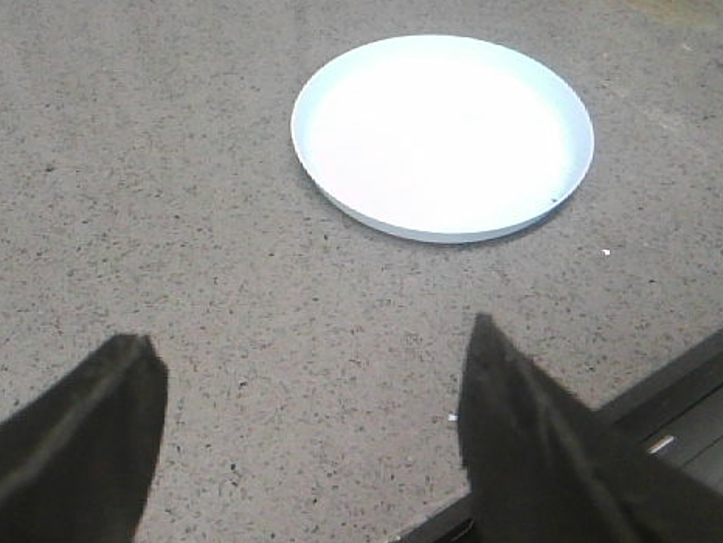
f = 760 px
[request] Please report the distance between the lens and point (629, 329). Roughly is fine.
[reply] 39 cm
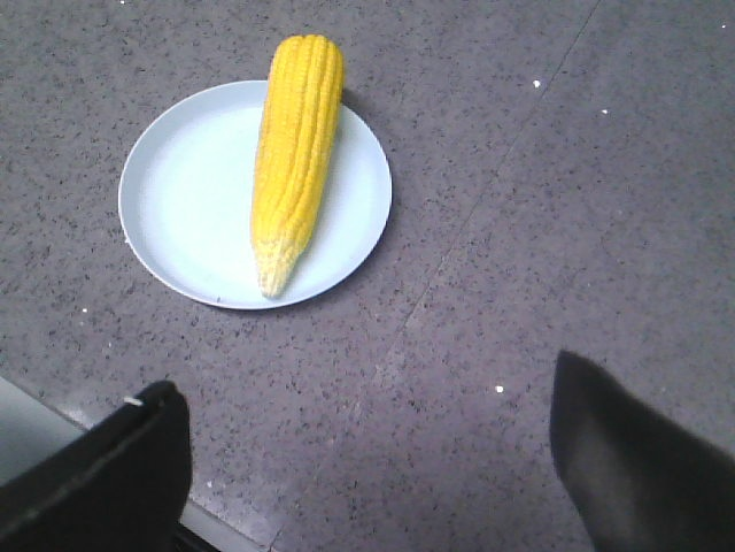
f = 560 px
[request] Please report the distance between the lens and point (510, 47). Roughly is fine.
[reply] 49 cm
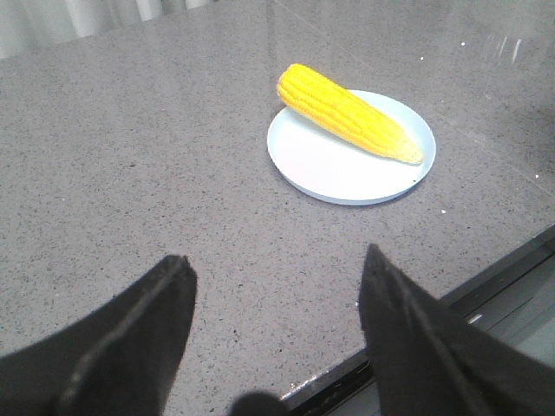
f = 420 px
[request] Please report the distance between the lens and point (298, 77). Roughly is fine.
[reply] 47 cm
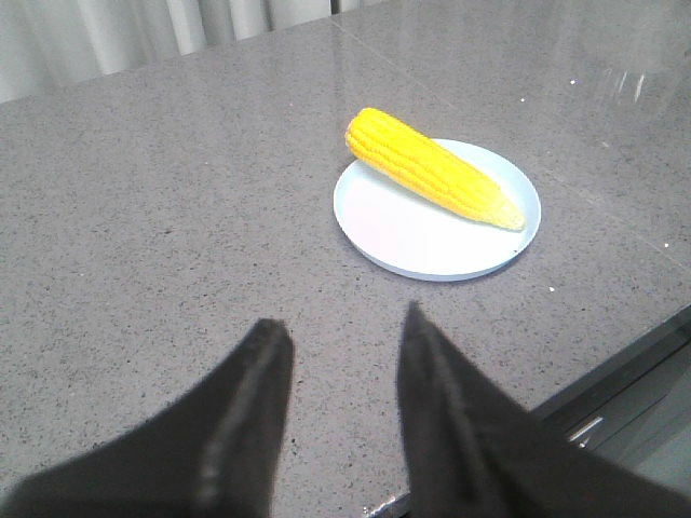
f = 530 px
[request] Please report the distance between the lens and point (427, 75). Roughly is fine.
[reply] 67 cm
